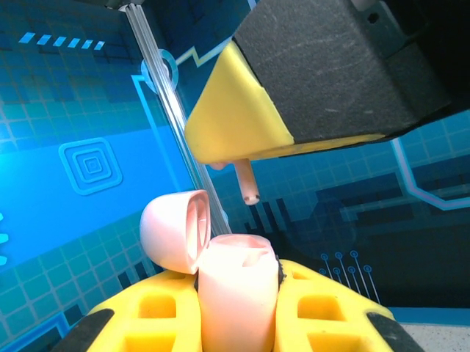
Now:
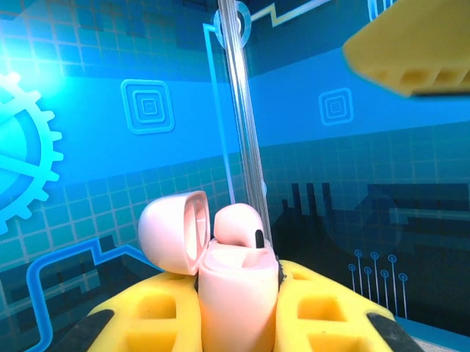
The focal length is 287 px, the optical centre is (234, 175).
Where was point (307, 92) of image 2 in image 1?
hidden
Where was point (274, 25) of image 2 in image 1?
[198, 65]
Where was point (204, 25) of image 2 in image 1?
[133, 76]
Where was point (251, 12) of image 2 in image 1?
[175, 57]
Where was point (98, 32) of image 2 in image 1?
[24, 105]
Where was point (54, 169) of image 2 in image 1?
[1, 252]
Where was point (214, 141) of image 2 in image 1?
[165, 183]
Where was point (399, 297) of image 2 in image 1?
[370, 288]
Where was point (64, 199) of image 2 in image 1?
[17, 281]
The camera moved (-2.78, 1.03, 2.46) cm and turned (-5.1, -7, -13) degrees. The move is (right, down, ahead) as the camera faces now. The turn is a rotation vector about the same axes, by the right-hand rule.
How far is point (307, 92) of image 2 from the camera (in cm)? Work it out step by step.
In image 1: hidden, so can't triangulate
Depth ≈ 67.4 cm
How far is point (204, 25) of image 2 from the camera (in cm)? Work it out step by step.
In image 1: (133, 76)
Lens distortion: small
With the camera's turn undone = (133, 76) rotated by (5.1, 7, 13) degrees = (195, 33)
Parallax in x = 195 − 204 = -9 px, too small to triangulate
Depth ≈ 73.3 cm
